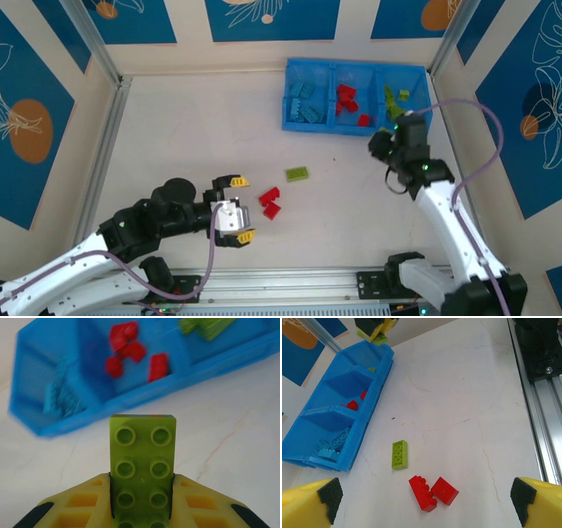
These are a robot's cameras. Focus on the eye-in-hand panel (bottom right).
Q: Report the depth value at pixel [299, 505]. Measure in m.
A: 0.066 metres
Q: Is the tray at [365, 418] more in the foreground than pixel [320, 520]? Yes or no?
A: No
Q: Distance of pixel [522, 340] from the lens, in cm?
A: 37.3 centimetres
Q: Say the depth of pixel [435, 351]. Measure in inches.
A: 22.5 inches
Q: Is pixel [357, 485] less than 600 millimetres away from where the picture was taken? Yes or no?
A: Yes
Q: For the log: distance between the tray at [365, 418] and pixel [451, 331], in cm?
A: 41.1 centimetres
